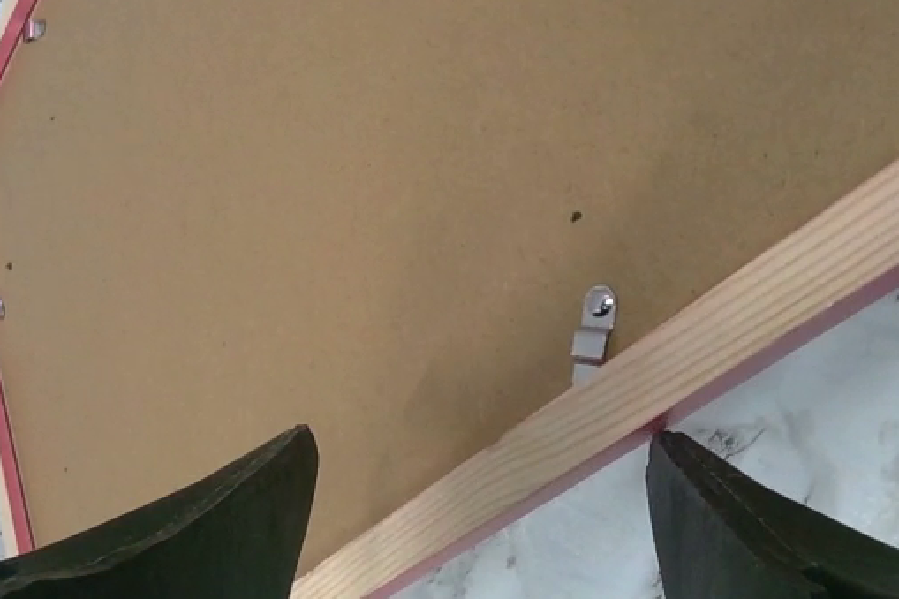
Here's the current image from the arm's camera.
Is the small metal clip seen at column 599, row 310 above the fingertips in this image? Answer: Yes.
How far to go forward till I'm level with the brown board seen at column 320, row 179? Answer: That'd be 99 millimetres.
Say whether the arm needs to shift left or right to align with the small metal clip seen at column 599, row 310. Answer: Right for the small metal clip seen at column 599, row 310.
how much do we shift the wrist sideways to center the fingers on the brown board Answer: It's 54 millimetres left.
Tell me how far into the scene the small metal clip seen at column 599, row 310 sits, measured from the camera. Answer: That's 153 millimetres.
